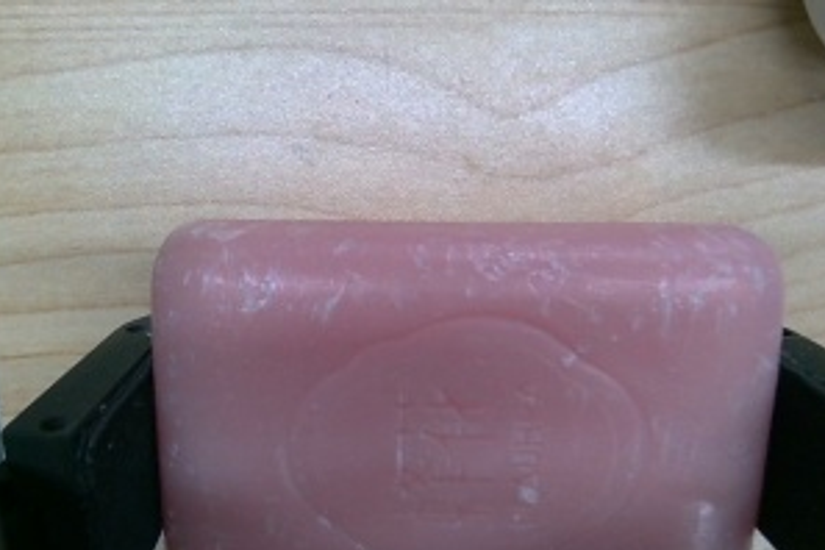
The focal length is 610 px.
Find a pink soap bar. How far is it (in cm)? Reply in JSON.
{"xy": [468, 395], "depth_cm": 7.0}
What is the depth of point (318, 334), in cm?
6.9
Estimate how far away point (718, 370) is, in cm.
7.0
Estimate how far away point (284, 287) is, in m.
0.068
